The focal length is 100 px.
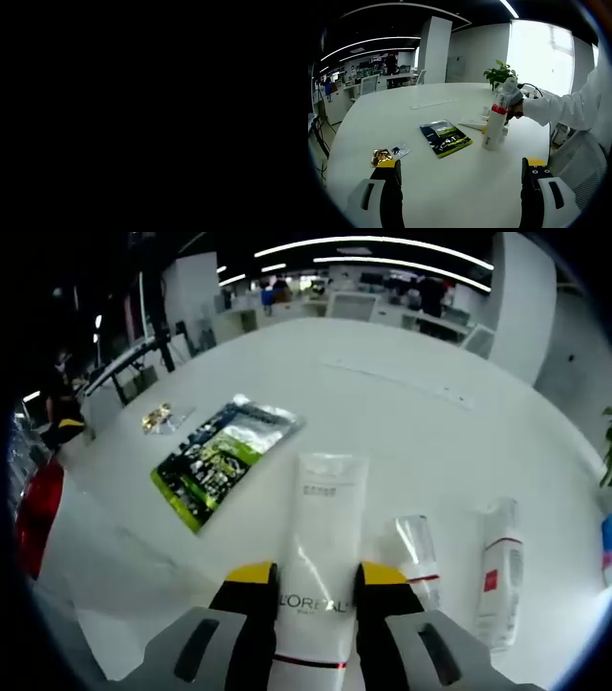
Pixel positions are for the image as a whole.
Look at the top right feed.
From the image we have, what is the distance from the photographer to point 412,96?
2.093 feet

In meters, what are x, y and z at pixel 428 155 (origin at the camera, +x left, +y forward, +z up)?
(0.087, 0.236, -0.107)

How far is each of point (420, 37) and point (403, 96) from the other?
333.6 centimetres

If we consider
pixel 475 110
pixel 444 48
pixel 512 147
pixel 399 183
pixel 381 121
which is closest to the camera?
pixel 399 183

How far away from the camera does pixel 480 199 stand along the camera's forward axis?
0.142 meters

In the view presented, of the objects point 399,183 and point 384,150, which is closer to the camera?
point 399,183

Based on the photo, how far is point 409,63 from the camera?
4742 mm

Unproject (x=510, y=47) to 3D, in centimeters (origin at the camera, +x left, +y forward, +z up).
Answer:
(-128.1, 201.5, 175.0)

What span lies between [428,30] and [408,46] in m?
3.343

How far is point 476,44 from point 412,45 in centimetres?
412.4

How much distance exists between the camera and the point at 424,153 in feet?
0.780

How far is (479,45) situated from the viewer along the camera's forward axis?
103.85 inches

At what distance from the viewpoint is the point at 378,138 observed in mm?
239

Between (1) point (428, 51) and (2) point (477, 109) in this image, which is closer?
(2) point (477, 109)

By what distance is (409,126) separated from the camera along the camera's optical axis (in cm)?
33.5

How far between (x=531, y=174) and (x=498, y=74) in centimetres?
103.4

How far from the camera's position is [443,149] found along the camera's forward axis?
0.841 feet
